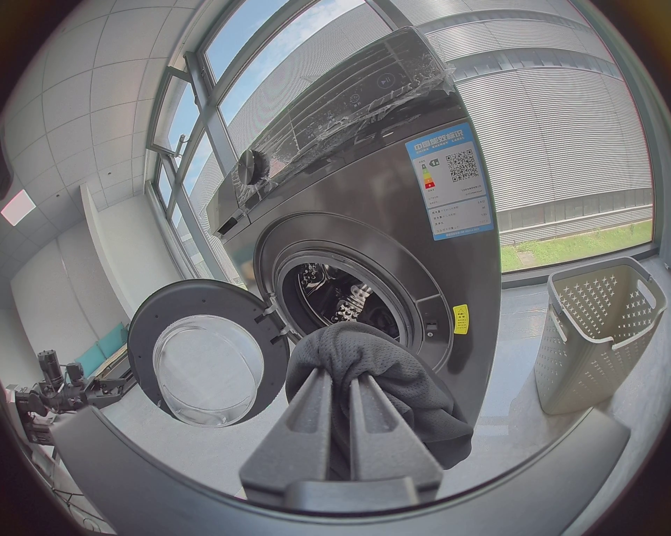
distance camera to the point at (345, 137) - 7 inches
the point at (388, 223) observed depth - 8 inches
depth at the point at (398, 216) - 8 inches
point-to-point distance the point at (388, 223)–the point at (345, 137) - 4 inches
the point at (474, 289) depth estimate - 7 inches
